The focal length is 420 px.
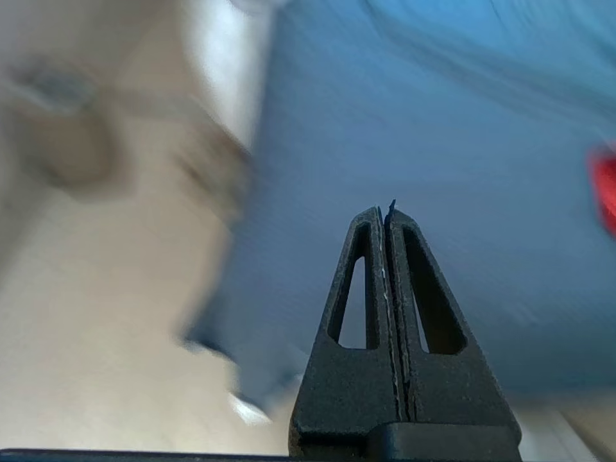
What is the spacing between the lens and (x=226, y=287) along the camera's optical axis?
442 mm

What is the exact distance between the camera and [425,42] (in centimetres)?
66.7

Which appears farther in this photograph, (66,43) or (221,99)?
(66,43)

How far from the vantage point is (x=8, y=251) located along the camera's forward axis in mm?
1059

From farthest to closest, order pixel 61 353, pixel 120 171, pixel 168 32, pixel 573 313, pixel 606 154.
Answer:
1. pixel 168 32
2. pixel 120 171
3. pixel 61 353
4. pixel 606 154
5. pixel 573 313

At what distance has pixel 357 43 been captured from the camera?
65.5 centimetres

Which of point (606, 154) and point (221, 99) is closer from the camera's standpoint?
point (606, 154)

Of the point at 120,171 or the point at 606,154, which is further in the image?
the point at 120,171

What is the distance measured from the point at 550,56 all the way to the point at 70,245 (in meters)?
1.124

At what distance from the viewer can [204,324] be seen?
48.0 centimetres

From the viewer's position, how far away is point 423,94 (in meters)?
0.589

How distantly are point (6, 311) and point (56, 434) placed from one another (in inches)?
12.41

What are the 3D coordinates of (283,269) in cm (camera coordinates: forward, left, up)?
(43.8, 2.4, -4.0)

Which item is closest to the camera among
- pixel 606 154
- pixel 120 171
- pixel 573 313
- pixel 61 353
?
pixel 573 313

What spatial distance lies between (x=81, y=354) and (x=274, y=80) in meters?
0.718

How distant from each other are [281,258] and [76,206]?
3.003ft

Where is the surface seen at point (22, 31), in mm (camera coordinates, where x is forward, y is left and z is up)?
(1085, 695, 490)

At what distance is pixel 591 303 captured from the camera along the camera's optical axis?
1.412 ft

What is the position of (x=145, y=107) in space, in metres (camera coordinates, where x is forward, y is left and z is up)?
(1.380, 0.514, 0.395)

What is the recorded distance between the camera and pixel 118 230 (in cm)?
110.7

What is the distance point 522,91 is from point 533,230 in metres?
0.266

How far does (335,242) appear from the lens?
44.4 cm

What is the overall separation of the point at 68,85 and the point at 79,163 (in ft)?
0.599
